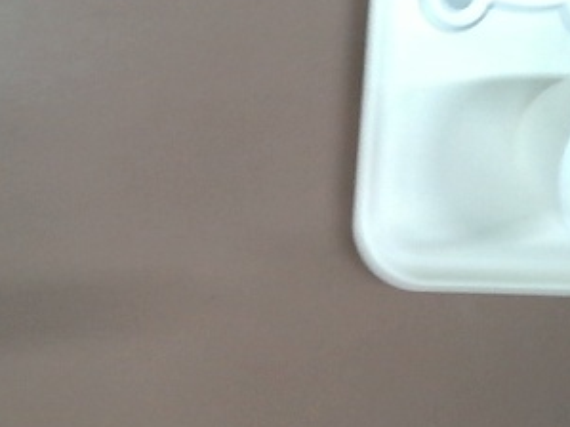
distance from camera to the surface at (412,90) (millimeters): 335
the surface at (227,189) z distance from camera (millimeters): 345
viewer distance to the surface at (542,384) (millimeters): 373
